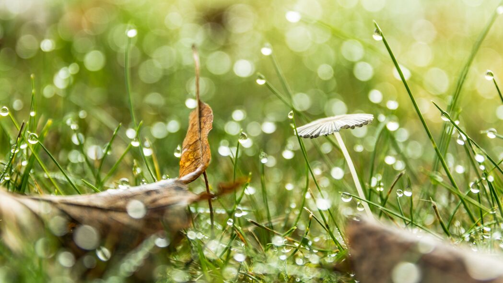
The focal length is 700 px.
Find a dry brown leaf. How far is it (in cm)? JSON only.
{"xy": [196, 145], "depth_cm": 28.2}
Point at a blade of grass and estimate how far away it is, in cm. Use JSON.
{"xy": [423, 122], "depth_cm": 27.6}
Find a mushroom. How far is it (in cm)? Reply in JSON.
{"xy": [335, 129], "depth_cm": 26.7}
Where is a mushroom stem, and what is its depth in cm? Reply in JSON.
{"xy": [353, 173], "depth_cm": 27.2}
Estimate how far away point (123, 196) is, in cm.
25.0
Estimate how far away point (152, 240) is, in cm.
24.6
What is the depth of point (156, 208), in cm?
24.8
